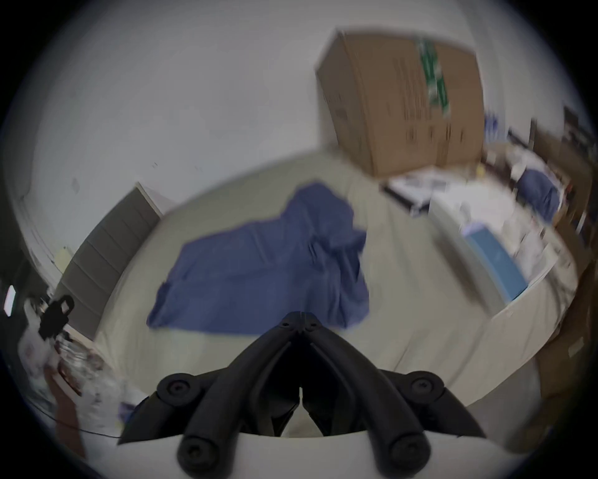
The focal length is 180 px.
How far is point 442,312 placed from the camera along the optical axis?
0.660 ft

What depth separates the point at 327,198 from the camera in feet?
1.54

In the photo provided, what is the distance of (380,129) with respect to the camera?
412 mm

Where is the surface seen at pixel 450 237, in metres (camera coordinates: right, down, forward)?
(0.306, -0.004, 0.272)

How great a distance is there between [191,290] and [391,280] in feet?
1.56

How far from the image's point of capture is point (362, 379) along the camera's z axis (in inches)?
1.87

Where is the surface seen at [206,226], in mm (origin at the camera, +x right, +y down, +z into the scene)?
(-374, -53, 656)

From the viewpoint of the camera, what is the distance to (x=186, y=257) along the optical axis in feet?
1.78

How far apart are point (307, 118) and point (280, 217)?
76.4cm

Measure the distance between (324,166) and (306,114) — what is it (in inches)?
17.84

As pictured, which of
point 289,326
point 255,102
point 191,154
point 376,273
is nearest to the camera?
point 289,326

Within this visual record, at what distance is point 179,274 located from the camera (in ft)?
1.58

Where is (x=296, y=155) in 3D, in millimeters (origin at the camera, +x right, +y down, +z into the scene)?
(-16, -496, 965)

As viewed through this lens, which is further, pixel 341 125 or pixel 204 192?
pixel 204 192

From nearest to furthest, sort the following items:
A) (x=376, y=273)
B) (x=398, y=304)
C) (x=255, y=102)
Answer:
(x=398, y=304) < (x=376, y=273) < (x=255, y=102)

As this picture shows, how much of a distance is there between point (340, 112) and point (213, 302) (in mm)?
852

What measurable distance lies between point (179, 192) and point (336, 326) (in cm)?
143.7

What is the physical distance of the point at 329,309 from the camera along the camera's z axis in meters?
0.28

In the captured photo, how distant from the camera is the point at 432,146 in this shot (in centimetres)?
42.1

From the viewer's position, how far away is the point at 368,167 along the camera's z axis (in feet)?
1.77

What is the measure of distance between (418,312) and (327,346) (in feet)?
0.78

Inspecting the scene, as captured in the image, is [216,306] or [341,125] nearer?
[216,306]

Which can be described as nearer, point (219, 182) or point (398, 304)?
point (398, 304)
